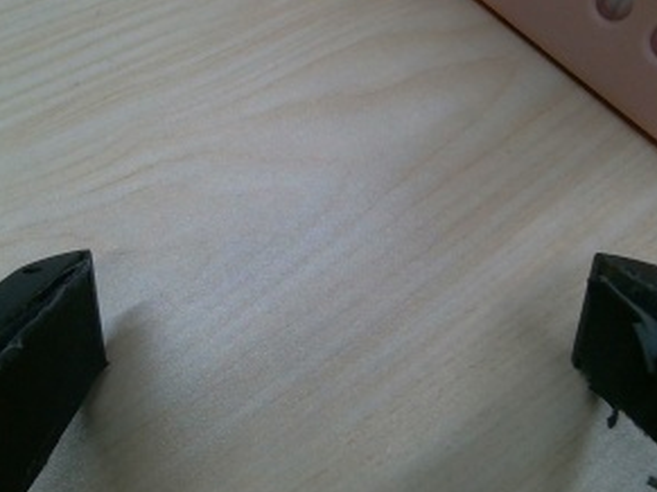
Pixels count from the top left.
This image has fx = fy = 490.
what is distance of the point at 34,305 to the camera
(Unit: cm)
7.0
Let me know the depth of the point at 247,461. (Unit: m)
0.096
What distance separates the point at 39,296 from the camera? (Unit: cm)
7.1
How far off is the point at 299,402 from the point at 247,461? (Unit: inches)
0.6
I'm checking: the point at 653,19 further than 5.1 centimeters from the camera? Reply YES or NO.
YES
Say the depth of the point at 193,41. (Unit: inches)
5.5
